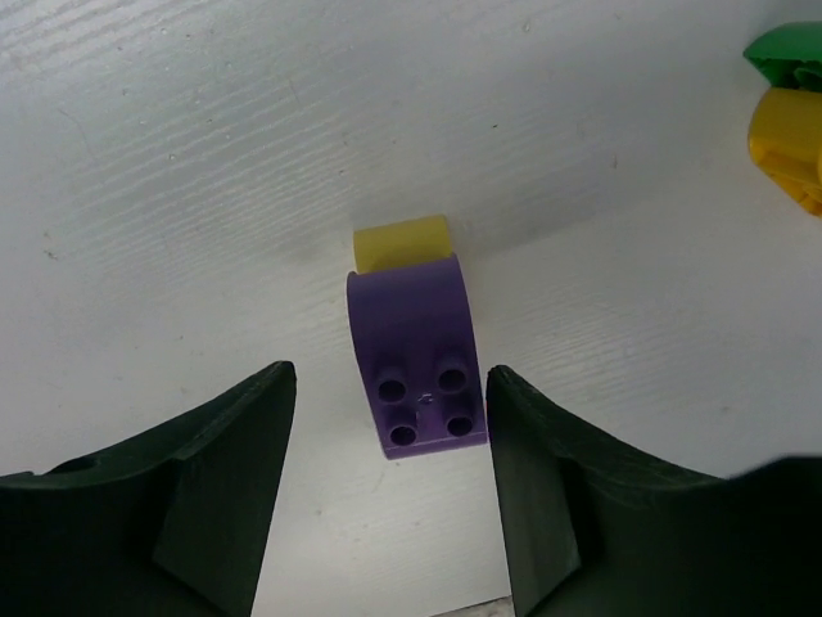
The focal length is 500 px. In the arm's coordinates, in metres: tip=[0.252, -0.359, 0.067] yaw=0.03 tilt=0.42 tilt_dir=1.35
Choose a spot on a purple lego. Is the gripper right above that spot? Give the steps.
Purple lego: at (409, 314)
Going straight down, the gripper lands at: (387, 373)
Offset right in the picture ≈ 0.006 m
Offset up in the picture ≈ 0.024 m
Picture right, in the arm's axes = (cos(yaw), sin(yaw)) = (cos(0.03), sin(0.03)) = (1.000, 0.030)
Picture up, in the arm's axes = (-sin(yaw), cos(yaw)) = (-0.030, 1.000)
Move = offset right * picture right + offset up * picture up = 0.006 * (1.000, 0.030) + 0.024 * (-0.030, 1.000) = (0.005, 0.024) m
Goal = tip + move = (0.252, -0.359) + (0.005, 0.024) = (0.257, -0.335) m
Length of the move = sqrt(0.005^2 + 0.024^2) = 0.025 m
Lined up (within 0.02 m)? 0.025 >= 0.02, so no
